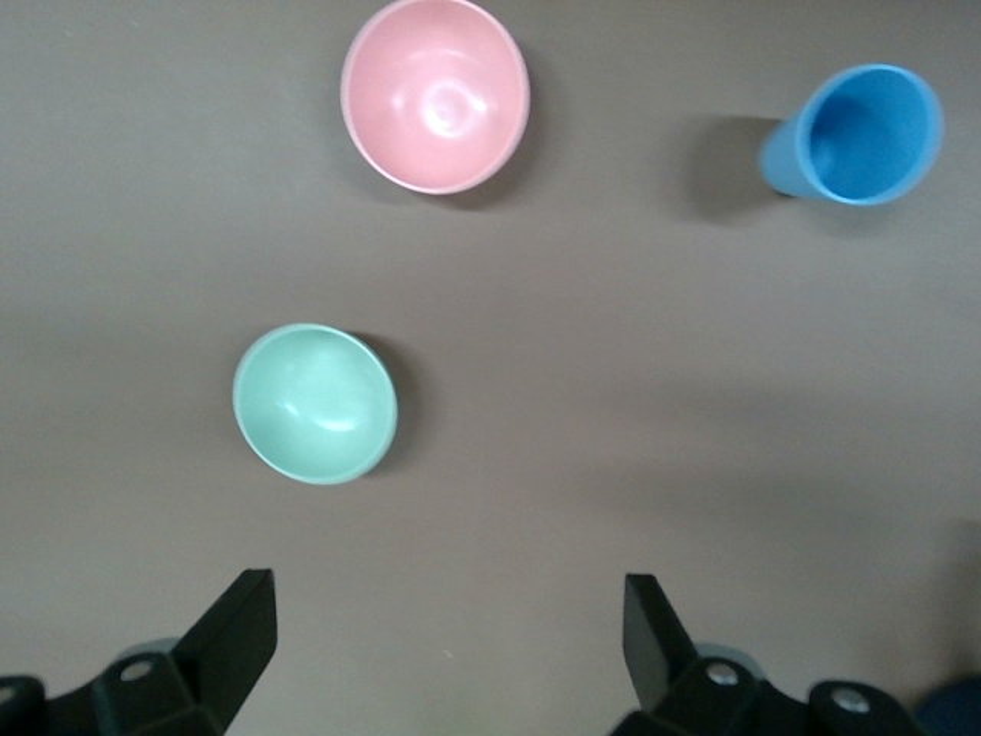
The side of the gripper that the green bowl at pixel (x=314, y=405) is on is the left.
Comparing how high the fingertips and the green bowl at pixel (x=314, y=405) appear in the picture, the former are lower.
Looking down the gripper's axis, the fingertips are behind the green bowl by 37.7 cm.
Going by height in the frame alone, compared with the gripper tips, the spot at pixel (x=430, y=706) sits lower.
